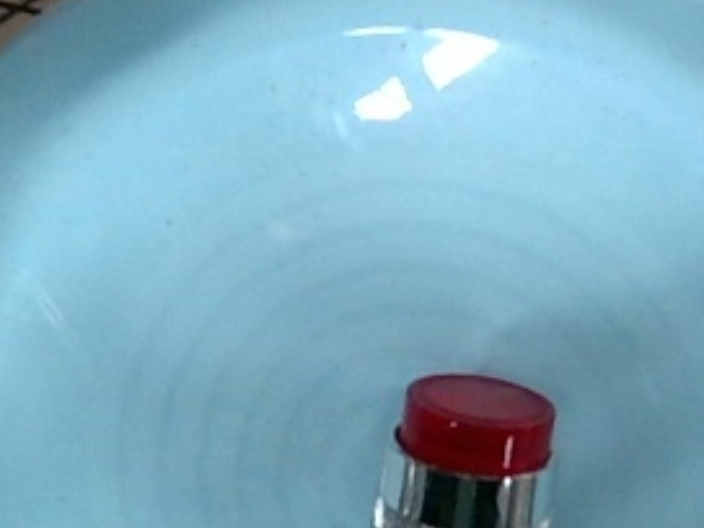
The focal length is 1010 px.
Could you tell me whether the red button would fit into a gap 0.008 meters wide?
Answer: Nope.
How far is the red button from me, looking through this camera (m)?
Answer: 0.140 meters.
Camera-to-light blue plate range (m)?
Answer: 0.166 meters.
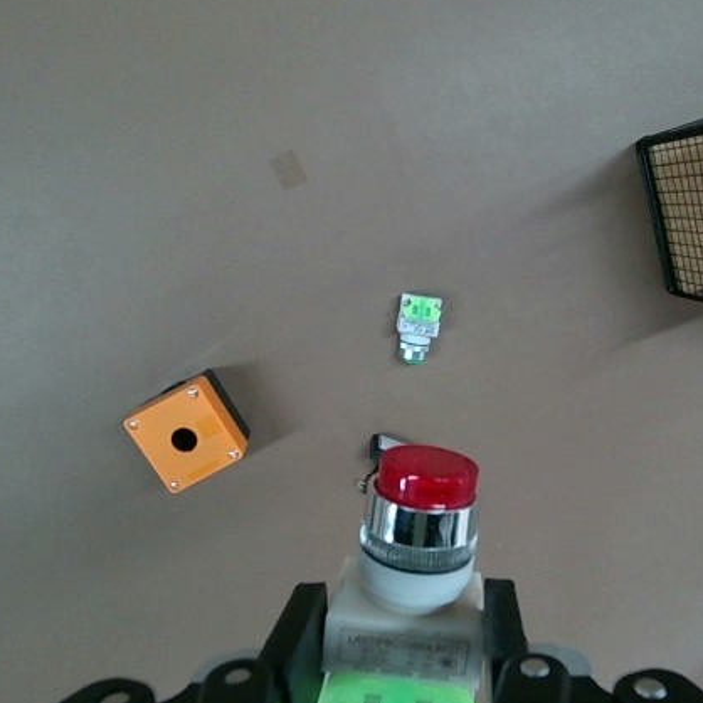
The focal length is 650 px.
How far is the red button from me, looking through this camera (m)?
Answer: 0.146 meters.
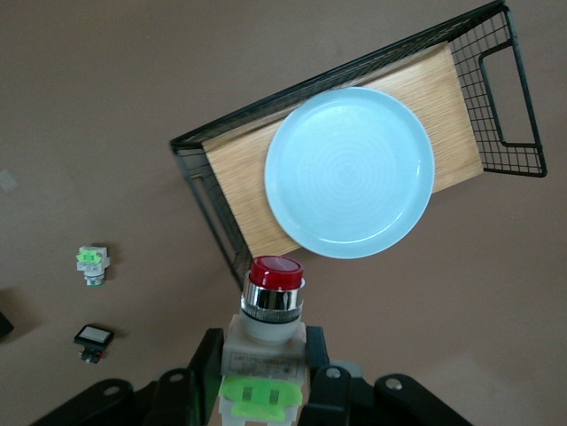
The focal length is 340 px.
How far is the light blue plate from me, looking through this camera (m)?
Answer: 0.387 meters.
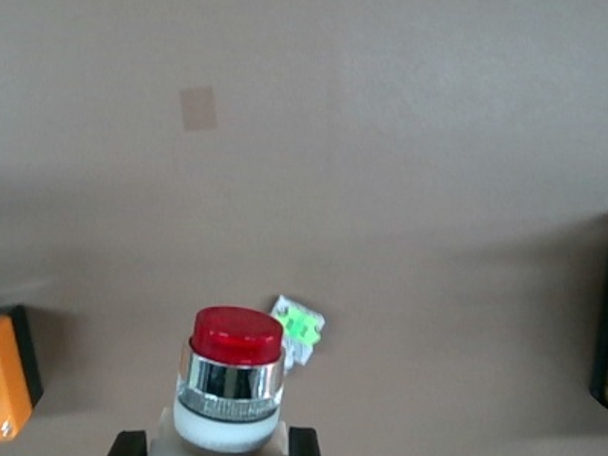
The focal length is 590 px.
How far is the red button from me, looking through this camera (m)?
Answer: 0.140 meters.
